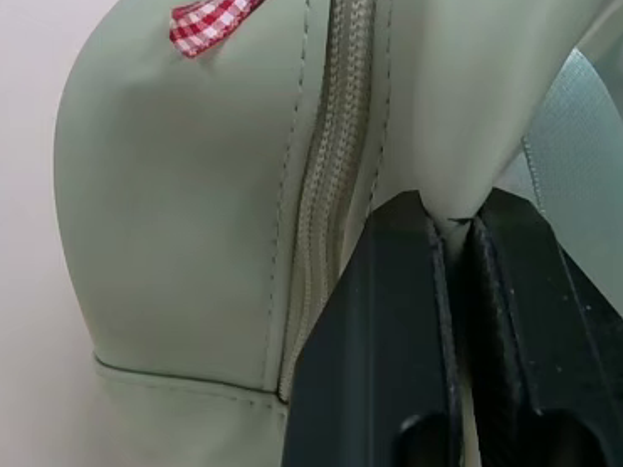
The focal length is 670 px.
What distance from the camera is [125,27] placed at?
0.406 ft

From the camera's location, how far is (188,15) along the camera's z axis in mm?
112

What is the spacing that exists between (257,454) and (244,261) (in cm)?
4.5

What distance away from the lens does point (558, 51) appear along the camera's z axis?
0.090m

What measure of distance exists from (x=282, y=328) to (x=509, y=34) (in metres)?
0.068

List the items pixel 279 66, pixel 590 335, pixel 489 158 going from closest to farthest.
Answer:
pixel 590 335, pixel 489 158, pixel 279 66

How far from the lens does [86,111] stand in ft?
0.418

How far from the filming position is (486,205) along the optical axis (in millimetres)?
86

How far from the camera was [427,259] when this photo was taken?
2.90 inches

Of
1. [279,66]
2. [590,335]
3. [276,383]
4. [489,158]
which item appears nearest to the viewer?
[590,335]

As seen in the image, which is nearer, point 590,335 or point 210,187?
point 590,335

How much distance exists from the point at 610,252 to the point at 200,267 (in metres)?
0.075

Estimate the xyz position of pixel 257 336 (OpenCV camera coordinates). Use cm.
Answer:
(-1.0, 1.9, 13.0)

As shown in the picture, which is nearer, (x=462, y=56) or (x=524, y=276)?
(x=524, y=276)

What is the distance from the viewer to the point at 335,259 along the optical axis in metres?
0.117

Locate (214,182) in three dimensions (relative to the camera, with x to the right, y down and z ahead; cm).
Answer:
(-1.7, -0.9, 12.2)

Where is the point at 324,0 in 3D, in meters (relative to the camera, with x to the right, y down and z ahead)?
(0.002, -0.037, 0.103)

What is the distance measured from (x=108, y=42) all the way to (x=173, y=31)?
0.018 metres

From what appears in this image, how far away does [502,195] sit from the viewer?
0.088 metres

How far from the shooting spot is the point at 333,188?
11.2cm

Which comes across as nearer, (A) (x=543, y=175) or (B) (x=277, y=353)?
(A) (x=543, y=175)

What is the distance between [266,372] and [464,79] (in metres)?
0.071

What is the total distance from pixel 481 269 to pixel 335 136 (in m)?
0.042
